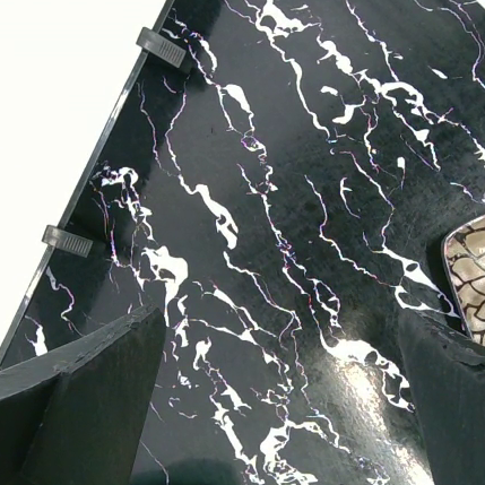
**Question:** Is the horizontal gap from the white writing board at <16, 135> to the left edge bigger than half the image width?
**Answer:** no

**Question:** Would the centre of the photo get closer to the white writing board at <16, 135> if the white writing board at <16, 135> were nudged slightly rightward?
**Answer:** yes

